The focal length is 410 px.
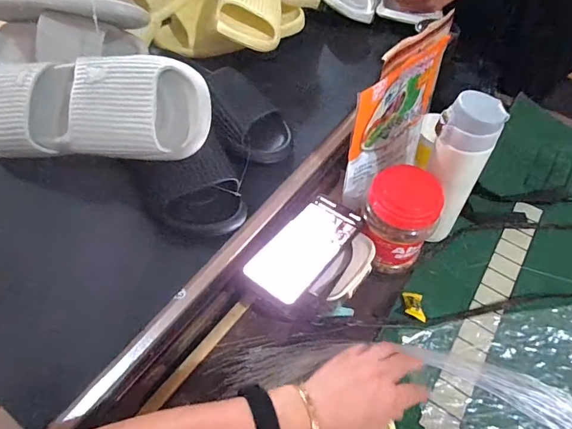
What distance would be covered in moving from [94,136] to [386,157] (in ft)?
1.25

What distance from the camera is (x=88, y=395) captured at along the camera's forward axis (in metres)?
0.37

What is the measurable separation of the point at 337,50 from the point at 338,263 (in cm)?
39.6

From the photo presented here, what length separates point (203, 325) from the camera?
1.611ft

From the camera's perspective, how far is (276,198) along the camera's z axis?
520 millimetres

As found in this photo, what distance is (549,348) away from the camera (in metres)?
0.52

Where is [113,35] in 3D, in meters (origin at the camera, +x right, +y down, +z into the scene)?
(-0.222, -0.230, 0.519)

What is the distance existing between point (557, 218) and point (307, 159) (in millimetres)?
410

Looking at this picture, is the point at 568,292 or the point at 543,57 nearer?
the point at 568,292

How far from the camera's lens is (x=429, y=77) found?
0.56m

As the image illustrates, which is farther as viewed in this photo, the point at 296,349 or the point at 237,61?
the point at 237,61

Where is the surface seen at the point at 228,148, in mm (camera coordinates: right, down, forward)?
(-70, -79, 495)

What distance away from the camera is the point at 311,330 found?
520 millimetres

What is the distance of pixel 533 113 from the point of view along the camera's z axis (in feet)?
2.52

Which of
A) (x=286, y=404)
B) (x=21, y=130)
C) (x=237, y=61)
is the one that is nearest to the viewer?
(x=286, y=404)

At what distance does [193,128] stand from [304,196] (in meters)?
0.19

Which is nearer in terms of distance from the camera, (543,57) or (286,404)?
(286,404)

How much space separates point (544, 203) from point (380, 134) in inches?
12.44

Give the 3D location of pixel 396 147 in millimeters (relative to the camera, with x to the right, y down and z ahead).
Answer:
(157, -97, 593)

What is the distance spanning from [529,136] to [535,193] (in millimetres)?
134

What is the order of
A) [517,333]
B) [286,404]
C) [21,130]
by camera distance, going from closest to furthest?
[286,404] < [21,130] < [517,333]

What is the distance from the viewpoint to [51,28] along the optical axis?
0.50 m

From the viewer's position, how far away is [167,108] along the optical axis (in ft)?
1.47
